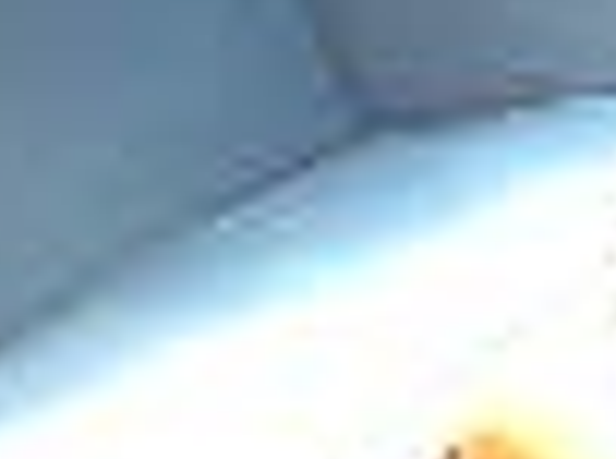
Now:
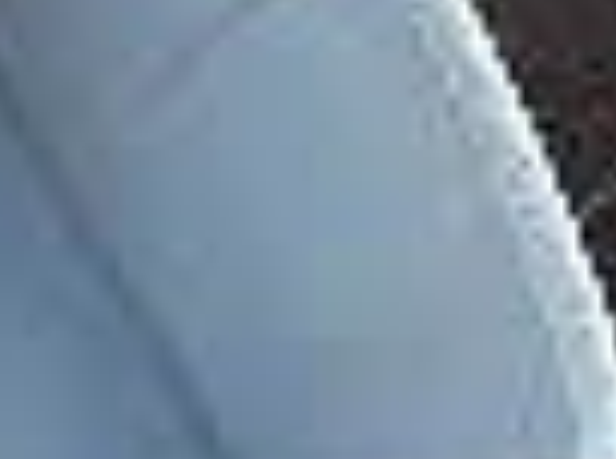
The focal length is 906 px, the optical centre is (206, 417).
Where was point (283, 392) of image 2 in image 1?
[434, 19]
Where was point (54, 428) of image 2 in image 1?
[208, 51]
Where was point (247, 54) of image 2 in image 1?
out of view
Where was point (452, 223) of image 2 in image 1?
out of view
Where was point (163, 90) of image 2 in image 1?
out of view
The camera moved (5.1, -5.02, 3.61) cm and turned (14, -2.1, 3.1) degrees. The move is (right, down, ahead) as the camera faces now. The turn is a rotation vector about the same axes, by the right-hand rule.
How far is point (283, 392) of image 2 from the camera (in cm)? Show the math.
In image 1: (434, 19)
Lens distortion: too large to triangulate
Estimated depth ~ 22.6 cm
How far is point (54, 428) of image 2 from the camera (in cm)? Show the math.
In image 1: (208, 51)
Lens distortion: too large to triangulate
Estimated depth ~ 26.2 cm
